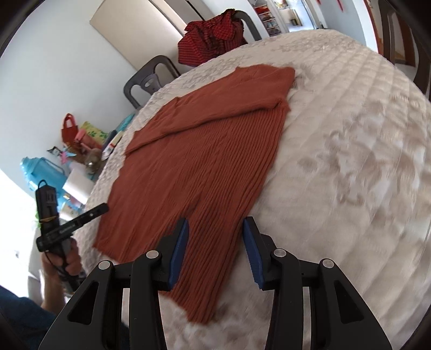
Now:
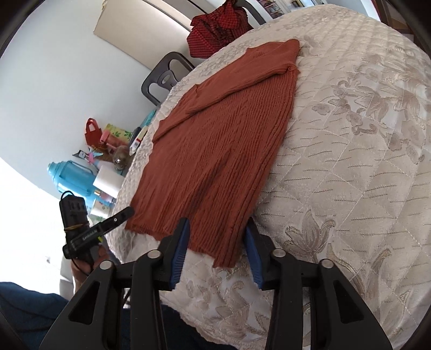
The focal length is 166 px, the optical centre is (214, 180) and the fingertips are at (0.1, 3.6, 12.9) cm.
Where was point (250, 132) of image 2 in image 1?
[225, 178]
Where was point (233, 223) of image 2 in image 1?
[199, 284]
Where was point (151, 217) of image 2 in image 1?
[116, 245]
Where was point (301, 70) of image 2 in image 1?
[292, 108]
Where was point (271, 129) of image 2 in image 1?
[248, 179]
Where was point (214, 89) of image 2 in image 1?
[193, 111]
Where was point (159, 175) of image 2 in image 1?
[127, 198]
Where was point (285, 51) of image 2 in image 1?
[277, 80]
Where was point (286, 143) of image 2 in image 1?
[262, 199]
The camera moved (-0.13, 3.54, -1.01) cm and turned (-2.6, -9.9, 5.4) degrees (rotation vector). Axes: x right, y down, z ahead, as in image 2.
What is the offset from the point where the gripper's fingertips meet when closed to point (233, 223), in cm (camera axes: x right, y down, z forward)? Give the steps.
Same point in image 1: (199, 284)
Lens distortion: too large to triangulate
Estimated depth ~ 11.0 cm
Right of the camera = (x - centre x) * depth / focal length = (233 - 214) * 11.0 / 166 = 1.3 cm
Down from the camera = (y - centre y) * depth / focal length = (223 - 180) * 11.0 / 166 = 2.8 cm
Offset = (right, down, depth) - fingertips = (1.3, 2.8, 11.0) - (0.1, 3.6, 12.9) = (1.2, -0.8, -1.9) cm
Would the fingertips close on that exact spot? maybe
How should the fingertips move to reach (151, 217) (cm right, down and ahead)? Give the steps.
Same point in image 1: (116, 245)
Lens distortion: too large to triangulate
Estimated depth ~ 21.5 cm
Right of the camera ~ -8.8 cm
Down from the camera ~ 5.2 cm
Offset = (right, down, depth) - fingertips = (-8.8, 5.2, 21.5) - (0.1, 3.6, 12.9) = (-8.9, 1.6, 8.6) cm
Would the fingertips close on that exact spot? no
